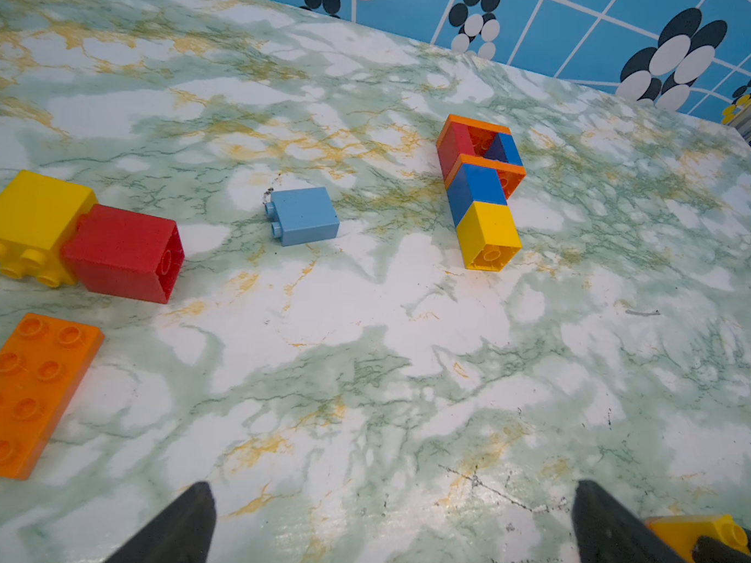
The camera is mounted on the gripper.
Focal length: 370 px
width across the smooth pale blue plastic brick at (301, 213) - 4 cm.
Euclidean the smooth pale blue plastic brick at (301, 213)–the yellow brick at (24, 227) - 14 cm.
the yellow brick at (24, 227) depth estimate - 17 cm.
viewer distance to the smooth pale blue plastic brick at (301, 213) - 25 cm.
